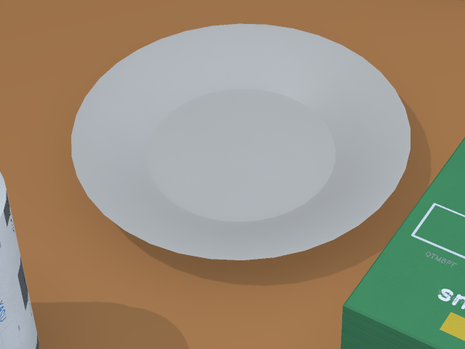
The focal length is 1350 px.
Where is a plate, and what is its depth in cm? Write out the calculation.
Pixel: (240, 142)
Opposite edges: (71, 142), (410, 142)
Apparent span = 410 − 71 = 339 px
Physical span ≈ 17.2 cm
Depth = focal length × physical span ÷ apparent span = 1350 × 17.2 ÷ 339 = 68.5 cm
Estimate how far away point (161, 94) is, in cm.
72.5
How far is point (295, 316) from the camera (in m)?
0.627
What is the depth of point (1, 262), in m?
0.542
